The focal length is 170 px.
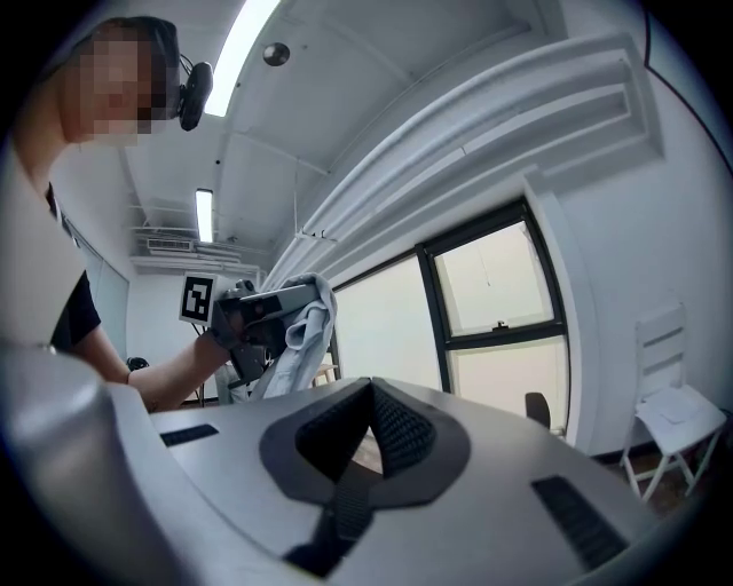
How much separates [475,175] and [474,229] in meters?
0.39

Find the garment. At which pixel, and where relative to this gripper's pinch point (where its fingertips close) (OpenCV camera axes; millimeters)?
(300, 333), offset (-78, -3, 93)

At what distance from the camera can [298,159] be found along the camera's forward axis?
1.62 metres

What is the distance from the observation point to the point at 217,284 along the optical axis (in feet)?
0.53

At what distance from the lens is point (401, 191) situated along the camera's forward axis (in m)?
1.09

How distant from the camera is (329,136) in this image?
1.60 m

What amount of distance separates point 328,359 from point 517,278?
2490 millimetres

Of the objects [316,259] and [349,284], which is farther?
[349,284]

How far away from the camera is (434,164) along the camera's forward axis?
2.861 feet

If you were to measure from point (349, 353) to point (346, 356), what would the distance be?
0.10m

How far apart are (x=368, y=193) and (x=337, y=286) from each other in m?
1.51

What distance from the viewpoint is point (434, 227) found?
1214 millimetres

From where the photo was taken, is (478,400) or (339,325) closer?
(478,400)

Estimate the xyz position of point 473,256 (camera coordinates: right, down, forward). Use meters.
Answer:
(0.787, -0.275, 1.192)

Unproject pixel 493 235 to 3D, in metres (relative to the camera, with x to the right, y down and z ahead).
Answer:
(0.901, -0.425, 1.081)

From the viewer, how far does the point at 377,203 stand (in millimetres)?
1176

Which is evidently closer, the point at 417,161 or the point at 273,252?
the point at 417,161

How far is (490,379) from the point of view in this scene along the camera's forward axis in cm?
106.9
